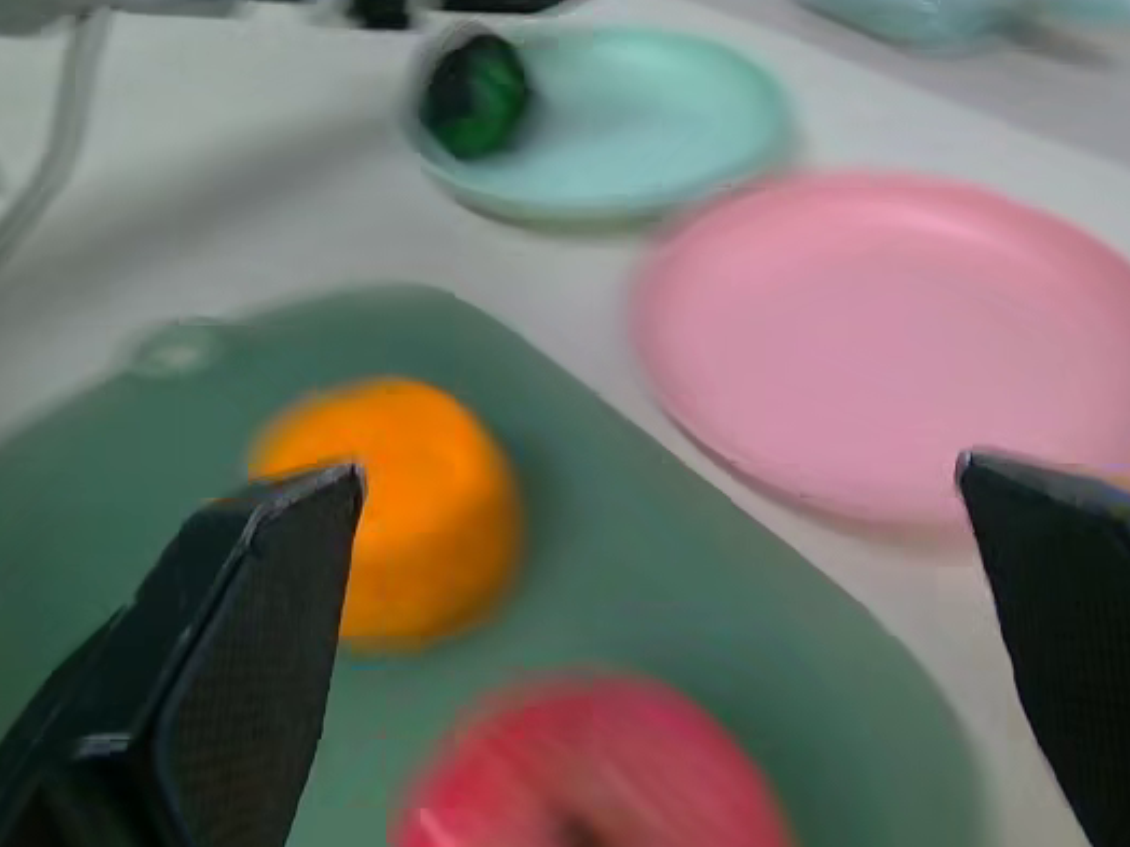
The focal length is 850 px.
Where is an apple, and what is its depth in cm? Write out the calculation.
Location: (589, 815)
Endpoints: (406, 810), (777, 810)
Span in the image = 777 - 406 = 371 px
Actual span: about 6.8 cm
Distance from the camera = focal length * actual span / span in the image = 850 * 6.8 / 371 = 15.6 cm
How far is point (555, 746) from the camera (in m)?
0.150
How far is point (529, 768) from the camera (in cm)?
14.8
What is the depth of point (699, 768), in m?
0.150
